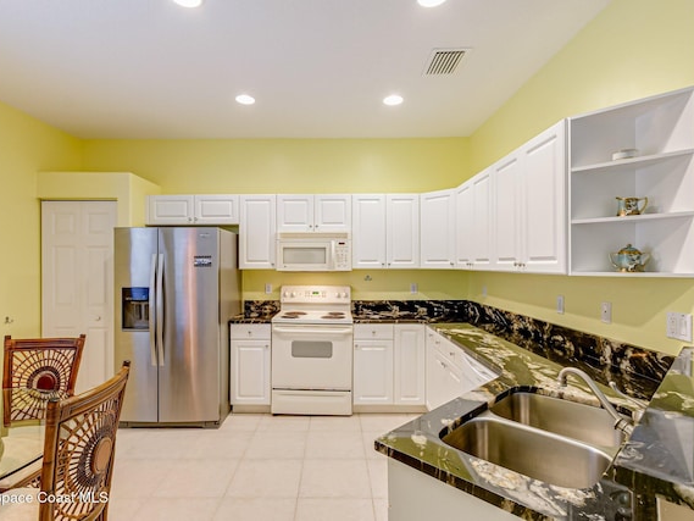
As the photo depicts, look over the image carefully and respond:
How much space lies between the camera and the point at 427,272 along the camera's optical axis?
3.82 metres

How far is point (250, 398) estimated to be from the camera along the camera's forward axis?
327 cm

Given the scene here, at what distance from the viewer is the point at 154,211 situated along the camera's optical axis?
3.45m

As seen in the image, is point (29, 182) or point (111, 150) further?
point (111, 150)

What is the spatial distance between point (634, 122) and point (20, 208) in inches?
179

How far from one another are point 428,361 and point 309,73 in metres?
2.69

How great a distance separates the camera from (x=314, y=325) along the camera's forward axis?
324 centimetres

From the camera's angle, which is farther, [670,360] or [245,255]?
[245,255]

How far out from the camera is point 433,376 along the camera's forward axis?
3.11m

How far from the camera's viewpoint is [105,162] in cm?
368

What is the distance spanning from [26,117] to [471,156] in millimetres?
4430

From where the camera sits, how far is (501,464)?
1.29m

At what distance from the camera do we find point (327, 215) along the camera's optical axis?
3.53 meters

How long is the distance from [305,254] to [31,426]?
7.79ft

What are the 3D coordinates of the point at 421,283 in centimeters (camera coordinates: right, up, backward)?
(83, -26, -382)

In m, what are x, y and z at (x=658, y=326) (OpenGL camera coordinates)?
(1.46, -0.31, -1.64)

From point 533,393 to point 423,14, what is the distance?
6.73 ft

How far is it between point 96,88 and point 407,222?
297 centimetres

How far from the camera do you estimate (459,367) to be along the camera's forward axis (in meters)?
2.50

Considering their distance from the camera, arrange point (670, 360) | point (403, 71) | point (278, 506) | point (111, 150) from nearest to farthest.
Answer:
point (670, 360)
point (278, 506)
point (403, 71)
point (111, 150)

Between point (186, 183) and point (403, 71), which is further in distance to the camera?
point (186, 183)

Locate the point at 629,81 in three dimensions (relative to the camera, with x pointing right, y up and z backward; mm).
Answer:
(1442, 917, -1774)

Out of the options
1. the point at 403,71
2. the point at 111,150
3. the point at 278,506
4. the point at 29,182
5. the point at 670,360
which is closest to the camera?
the point at 670,360
